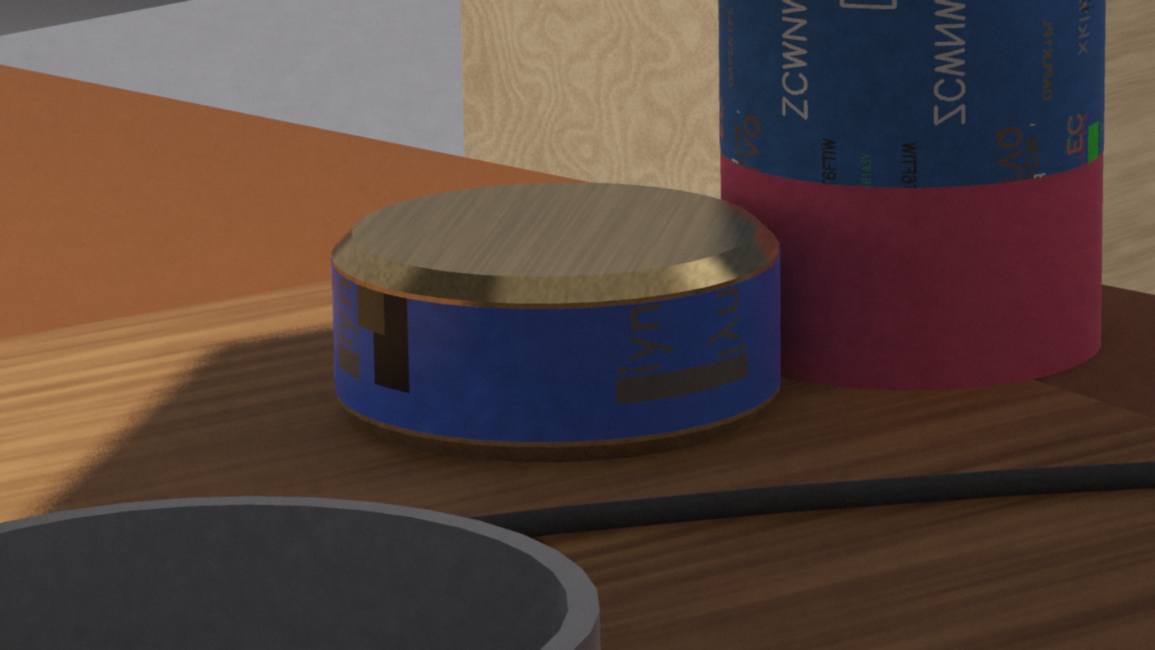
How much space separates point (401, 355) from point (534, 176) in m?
0.23

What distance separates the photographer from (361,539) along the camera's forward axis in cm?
45.8

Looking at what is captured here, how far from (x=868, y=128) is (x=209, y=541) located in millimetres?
398

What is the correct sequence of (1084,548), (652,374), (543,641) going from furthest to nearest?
(652,374) → (1084,548) → (543,641)

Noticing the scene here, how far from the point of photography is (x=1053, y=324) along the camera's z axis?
862 millimetres

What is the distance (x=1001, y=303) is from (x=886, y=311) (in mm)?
23

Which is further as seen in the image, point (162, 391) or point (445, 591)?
point (162, 391)

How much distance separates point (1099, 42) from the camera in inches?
33.92

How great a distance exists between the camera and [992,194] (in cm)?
84.7

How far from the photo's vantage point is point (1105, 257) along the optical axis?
2.91m

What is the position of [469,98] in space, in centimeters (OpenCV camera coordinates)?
(-6.9, -14.5, 283.4)

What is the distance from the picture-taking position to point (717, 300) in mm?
812

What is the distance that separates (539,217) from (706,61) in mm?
1839

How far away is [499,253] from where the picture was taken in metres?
0.82

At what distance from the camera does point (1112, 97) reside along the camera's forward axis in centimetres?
288.3

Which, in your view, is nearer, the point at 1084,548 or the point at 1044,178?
the point at 1084,548

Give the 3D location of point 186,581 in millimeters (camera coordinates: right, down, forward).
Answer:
(-41, 27, 461)

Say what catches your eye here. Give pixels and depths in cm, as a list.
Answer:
- can (556, 321): 80.1 cm
